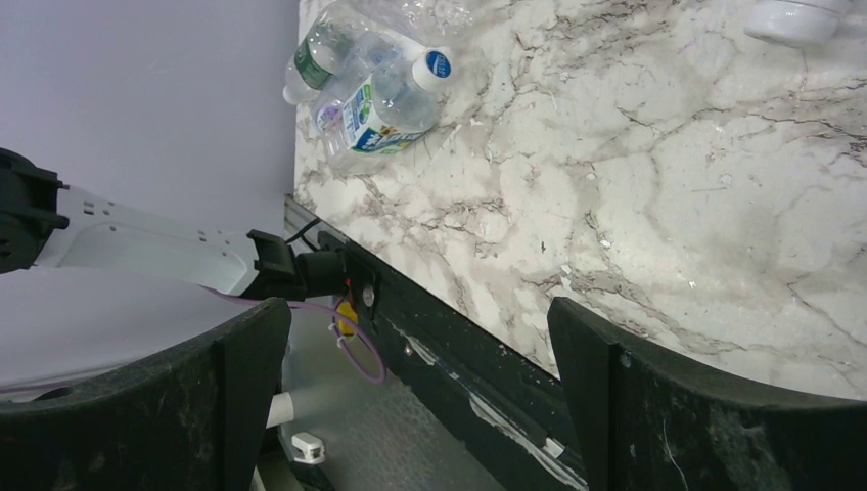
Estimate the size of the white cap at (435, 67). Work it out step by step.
Actual size ≈ 3.7 cm
Edge pixels: (418, 85), (449, 55)
Size in pixels = √((449 − 418)² + (85 − 55)²) = 43 px
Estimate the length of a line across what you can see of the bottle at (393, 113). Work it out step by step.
Actual size ≈ 7.1 cm
Edge pixels: (363, 83), (418, 138)
Size in pixels = √((418 − 363)² + (138 − 83)²) = 78 px
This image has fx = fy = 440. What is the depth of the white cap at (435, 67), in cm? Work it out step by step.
Depth = focal length × actual size / size in pixels = 440 × 3.7 / 43 = 37.9 cm
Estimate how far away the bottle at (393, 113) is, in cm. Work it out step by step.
Depth = focal length × actual size / size in pixels = 440 × 7.1 / 78 = 40.1 cm
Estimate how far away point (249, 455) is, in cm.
11.6
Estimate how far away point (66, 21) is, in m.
0.603
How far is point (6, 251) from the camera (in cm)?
34.1
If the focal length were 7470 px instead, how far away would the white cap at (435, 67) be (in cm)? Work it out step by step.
Depth = focal length × actual size / size in pixels = 7470 × 3.7 / 43 = 642.8 cm
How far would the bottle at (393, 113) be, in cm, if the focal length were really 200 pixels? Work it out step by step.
Depth = focal length × actual size / size in pixels = 200 × 7.1 / 78 = 18.2 cm
